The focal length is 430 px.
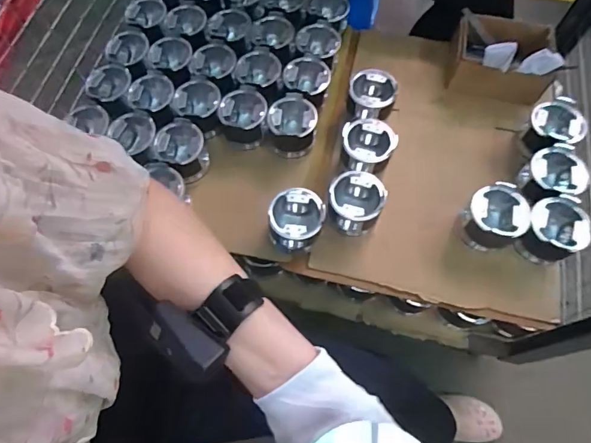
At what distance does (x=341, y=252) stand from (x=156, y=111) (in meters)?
0.465

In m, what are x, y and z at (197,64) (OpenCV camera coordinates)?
(-0.216, -0.344, 0.926)

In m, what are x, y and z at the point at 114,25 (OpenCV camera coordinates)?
(-0.402, -0.436, 0.925)

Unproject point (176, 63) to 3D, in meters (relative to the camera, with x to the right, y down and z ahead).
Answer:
(-0.266, -0.353, 0.937)

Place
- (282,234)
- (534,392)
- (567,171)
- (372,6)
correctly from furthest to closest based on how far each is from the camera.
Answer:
(372,6), (534,392), (567,171), (282,234)

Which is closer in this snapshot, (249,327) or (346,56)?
(249,327)

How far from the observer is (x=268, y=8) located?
0.973m

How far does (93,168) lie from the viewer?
1.002 feet

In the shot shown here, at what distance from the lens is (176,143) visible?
869mm

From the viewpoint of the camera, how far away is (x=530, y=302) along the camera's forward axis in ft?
2.746

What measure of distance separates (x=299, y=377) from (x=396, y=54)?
0.917 meters

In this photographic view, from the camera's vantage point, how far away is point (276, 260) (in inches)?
33.38

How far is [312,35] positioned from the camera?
0.952 meters

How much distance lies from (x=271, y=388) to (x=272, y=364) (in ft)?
0.059

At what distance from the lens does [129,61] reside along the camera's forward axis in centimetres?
91.2

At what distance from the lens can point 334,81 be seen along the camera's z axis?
1.066m

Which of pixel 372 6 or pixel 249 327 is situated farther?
pixel 372 6

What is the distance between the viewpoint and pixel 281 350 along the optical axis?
355mm

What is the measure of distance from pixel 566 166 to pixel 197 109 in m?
0.745

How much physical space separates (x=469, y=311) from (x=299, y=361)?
0.558 meters

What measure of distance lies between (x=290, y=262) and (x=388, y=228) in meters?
0.239

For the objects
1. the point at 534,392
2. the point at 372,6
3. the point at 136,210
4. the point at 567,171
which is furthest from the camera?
the point at 372,6

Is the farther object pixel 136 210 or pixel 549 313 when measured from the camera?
pixel 549 313
